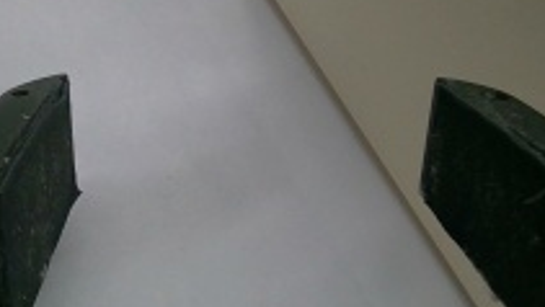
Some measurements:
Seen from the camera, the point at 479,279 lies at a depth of 15.7 cm.
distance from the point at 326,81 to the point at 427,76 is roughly 3.8 cm
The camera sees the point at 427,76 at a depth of 14.7 cm.
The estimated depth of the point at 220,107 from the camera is 15.8 cm.
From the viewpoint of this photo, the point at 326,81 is 17.8 cm away.
